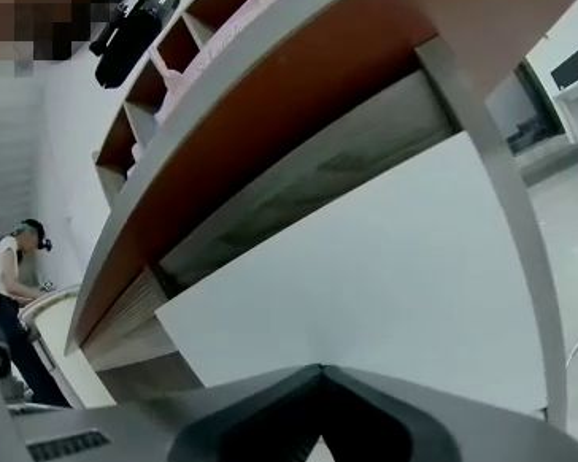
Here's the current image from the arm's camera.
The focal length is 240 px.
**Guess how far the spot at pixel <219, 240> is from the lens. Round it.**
14 cm

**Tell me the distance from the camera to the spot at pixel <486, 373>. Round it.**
6 cm

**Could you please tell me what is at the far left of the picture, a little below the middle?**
A person wearing a cap

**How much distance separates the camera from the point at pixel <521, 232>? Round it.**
6 cm

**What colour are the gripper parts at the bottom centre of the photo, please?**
The gripper parts at the bottom centre are black.

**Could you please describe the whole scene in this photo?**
The view is tilted and distorted, showing a piece of furniture with a large white panel, grey edges and a reddish-brown inner surface. Dark gripper parts are at the bottom, and a person in a cap stands at the left beside another surface. Shelves holding a few items are at the top left, and a pale floor is visible on the right.

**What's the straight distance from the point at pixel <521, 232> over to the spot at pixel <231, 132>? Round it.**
10 cm

